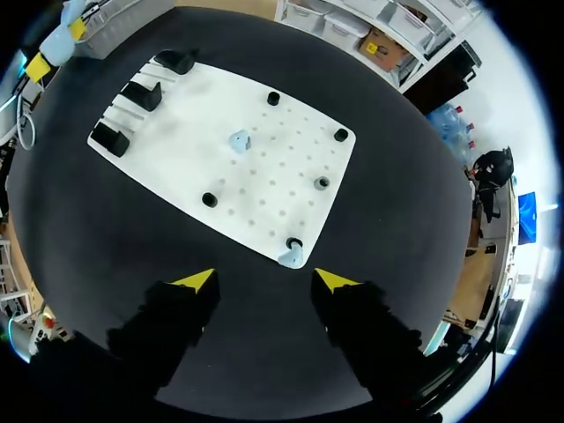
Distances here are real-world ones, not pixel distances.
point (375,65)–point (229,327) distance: 175 centimeters
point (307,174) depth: 17 centimeters
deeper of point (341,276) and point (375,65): Point (375,65)
